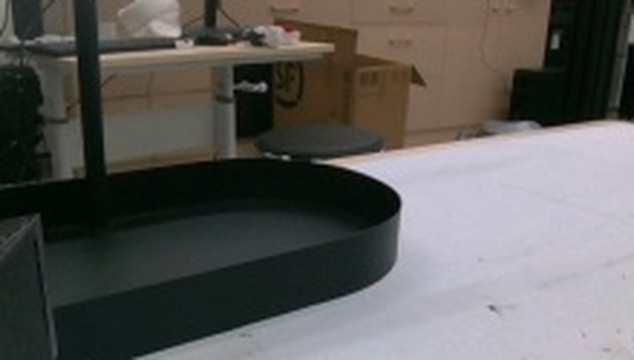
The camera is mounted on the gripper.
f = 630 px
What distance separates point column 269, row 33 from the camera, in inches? 68.7in
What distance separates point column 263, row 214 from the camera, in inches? 16.0in
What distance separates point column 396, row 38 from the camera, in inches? 122.2in
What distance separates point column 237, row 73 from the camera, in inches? 107.8in
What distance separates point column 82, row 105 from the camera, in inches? 13.4in
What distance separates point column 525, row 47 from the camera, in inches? 139.3in
